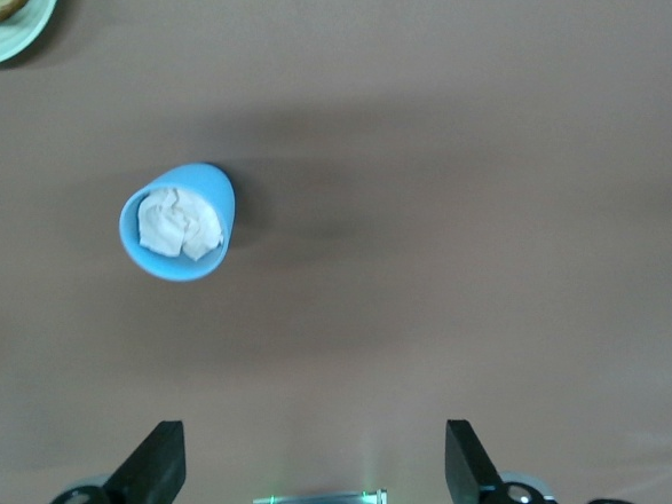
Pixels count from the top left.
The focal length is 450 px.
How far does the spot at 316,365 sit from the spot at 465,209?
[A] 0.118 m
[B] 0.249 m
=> B
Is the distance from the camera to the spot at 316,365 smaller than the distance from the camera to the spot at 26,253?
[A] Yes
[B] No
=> B
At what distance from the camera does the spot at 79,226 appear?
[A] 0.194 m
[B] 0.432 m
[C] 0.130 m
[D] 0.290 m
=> B
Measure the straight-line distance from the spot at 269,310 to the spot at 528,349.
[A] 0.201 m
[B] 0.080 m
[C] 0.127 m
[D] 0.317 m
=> D
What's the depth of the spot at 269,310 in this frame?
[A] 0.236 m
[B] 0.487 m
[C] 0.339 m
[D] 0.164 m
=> B
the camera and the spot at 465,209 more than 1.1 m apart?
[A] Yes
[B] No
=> B
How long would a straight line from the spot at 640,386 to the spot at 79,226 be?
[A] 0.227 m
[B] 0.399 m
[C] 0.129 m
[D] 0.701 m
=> D
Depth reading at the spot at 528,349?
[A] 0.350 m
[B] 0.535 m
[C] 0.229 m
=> B
